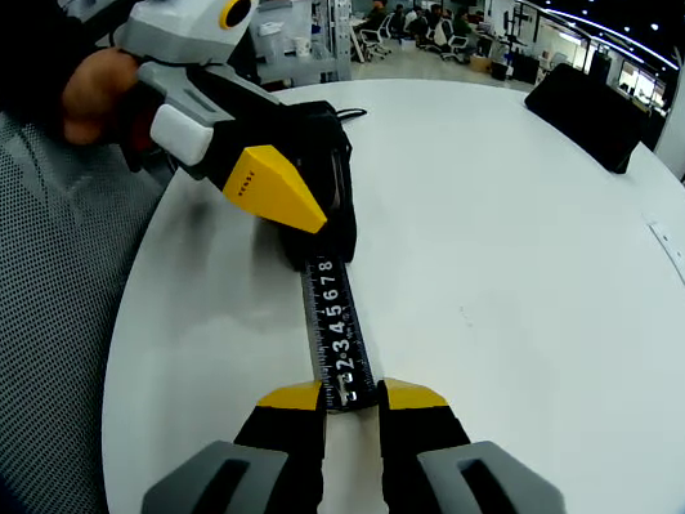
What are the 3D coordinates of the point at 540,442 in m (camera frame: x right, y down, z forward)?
(0.105, 0.100, 0.091)

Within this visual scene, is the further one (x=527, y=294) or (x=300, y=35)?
(x=300, y=35)

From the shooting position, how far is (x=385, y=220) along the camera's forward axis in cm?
19.6

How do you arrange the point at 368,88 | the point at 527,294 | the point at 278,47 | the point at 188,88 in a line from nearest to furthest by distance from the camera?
the point at 188,88 → the point at 527,294 → the point at 368,88 → the point at 278,47

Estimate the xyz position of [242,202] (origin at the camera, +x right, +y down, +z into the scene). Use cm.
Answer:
(-4.8, -2.6, 12.3)

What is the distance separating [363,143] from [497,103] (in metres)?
0.316

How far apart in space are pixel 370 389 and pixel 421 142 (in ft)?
0.832

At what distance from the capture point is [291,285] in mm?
166

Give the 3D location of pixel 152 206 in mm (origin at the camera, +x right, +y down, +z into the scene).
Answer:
(-204, -53, 238)

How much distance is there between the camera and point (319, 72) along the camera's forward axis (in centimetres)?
81.6

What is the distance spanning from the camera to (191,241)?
0.195 meters

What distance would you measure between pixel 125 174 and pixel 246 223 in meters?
0.157

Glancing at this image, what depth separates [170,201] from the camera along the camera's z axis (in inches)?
9.19

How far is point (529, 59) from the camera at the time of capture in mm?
2570

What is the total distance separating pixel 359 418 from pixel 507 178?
0.813ft

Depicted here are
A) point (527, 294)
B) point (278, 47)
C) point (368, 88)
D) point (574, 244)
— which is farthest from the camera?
point (278, 47)

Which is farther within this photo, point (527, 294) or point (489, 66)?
point (489, 66)

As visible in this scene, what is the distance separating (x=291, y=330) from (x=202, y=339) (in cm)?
5.6

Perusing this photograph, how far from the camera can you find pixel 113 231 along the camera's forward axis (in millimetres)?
187

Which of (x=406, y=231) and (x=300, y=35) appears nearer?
(x=406, y=231)

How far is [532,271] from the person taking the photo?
0.525 feet

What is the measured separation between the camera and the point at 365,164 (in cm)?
24.4

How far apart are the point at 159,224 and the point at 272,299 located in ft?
0.494
